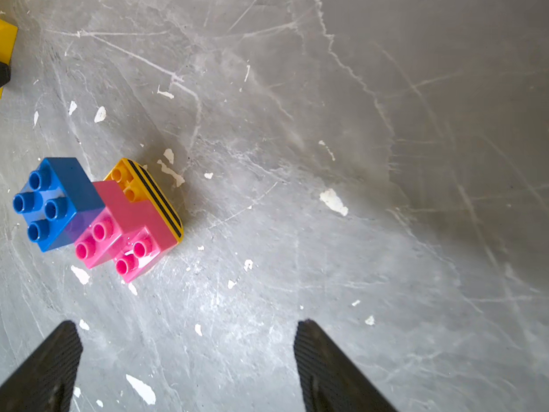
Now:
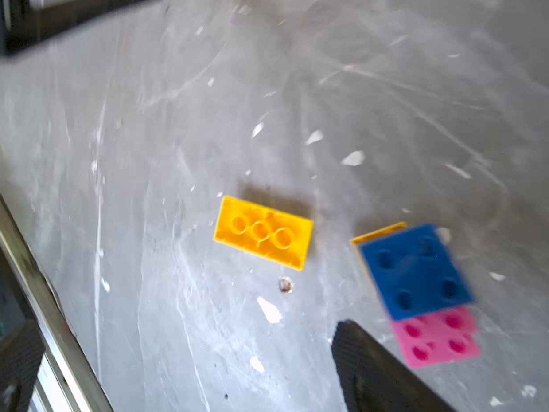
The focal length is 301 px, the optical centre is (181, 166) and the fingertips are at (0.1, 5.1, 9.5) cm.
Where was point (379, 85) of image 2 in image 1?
[101, 41]
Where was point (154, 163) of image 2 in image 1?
out of view
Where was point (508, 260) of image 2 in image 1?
[212, 158]
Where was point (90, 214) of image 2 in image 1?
out of view
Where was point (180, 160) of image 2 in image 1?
out of view
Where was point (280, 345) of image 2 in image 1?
[94, 300]
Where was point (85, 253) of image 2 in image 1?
out of view
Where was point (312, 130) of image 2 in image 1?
[69, 101]
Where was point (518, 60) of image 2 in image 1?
out of view
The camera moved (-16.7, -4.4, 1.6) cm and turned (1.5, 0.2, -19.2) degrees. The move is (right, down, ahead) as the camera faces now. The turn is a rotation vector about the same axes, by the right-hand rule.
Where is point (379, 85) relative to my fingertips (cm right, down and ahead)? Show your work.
Match in image 1: (101, 41)
Lens distortion: small
Corrected for the turn = (101, 41) rotated by (-1.5, -0.2, 19.2) degrees = (145, 31)
Shift in x = 145 - 379 = -234 px
Pixels from centre = 145 - 181 = -36 px
Depth = (focal length * move right - pixels from centre * move ahead) / shift = (301 * (-16.7) - (-36) * 1.6) / (-234) = (-5026.7 - (-57.6)) / (-234) = -4969.1 / (-234) = 21.2 cm
Right of the camera ~ 13.9 cm
Down from the camera ~ -5.3 cm
Offset = (right, down, depth) - fingertips = (13.9, -5.3, 21.2) - (0.1, 5.1, 9.5) = (13.8, -10.4, 11.7) cm
Between the fingers? no
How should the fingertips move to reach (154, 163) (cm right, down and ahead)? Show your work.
Match in image 1: out of view, so can't triangulate
Estimated depth ~ 27.6 cm
Right of the camera = (x - centre x) * depth / focal length = (154 - 181) * 27.6 / 301 = -2.5 cm
Down from the camera = (y - centre y) * depth / focal length = (163 - 166) * 27.6 / 301 = -0.3 cm
Offset = (right, down, depth) - fingertips = (-2.5, -0.3, 27.6) - (0.1, 5.1, 9.5) = (-2.6, -5.4, 18.1) cm
Between the fingers? no
